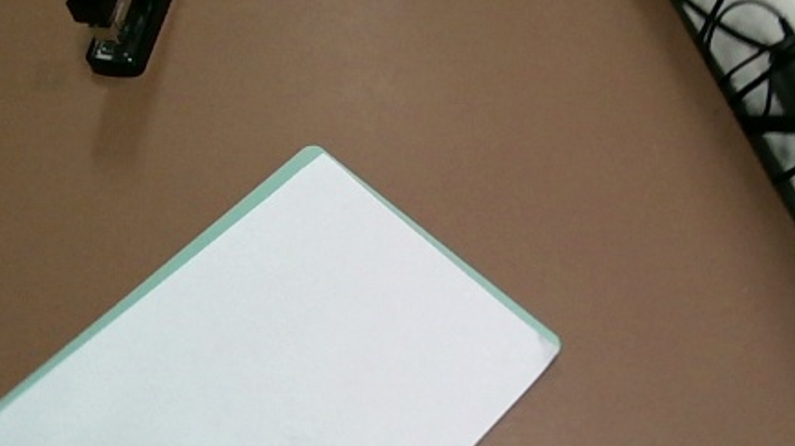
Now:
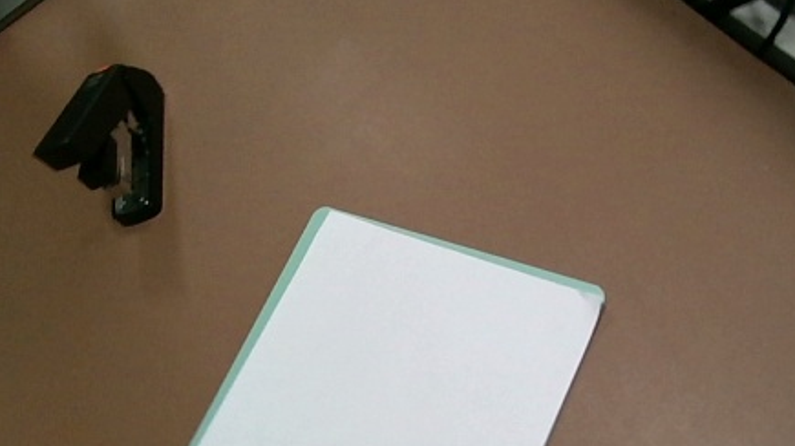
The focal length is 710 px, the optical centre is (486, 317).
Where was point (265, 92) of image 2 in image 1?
[298, 3]
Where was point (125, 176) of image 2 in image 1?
[117, 22]
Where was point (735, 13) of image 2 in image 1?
[768, 137]
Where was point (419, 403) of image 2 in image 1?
[344, 380]
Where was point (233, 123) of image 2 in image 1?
[252, 19]
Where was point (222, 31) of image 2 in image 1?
out of view
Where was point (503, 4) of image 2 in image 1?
[564, 28]
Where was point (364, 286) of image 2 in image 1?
[330, 242]
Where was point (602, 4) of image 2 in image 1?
[655, 72]
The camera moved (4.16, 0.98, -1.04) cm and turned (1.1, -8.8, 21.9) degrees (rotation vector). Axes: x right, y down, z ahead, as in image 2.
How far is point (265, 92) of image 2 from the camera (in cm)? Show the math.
In image 1: (298, 3)
Lens distortion: small
With the camera's turn undone = (298, 3) rotated by (-1.1, 8.8, -21.9) degrees = (314, 99)
Disparity in x = 314 - 265 = 49 px
Pixels from centre = 314 - 486 = -172 px
Depth = (focal length · move right - pixels from centre · move ahead) / disparity = (710 · 4.16 - (-172) · (-1.04)) / 49 = (2953.6 - 178.88) / 49 = 2774.72 / 49 = 56.6 cm
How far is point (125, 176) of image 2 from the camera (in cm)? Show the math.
In image 1: (117, 22)
Lens distortion: small
With the camera's turn undone = (117, 22) rotated by (-1.1, 8.8, -21.9) degrees = (173, 185)
Disparity in x = 173 - 125 = 48 px
Pixels from centre = 173 - 486 = -313 px
Depth = (focal length · move right - pixels from centre · move ahead) / disparity = (710 · 4.16 - (-313) · (-1.04)) / 48 = (2953.6 - 325.52) / 48 = 2628.08 / 48 = 54.8 cm
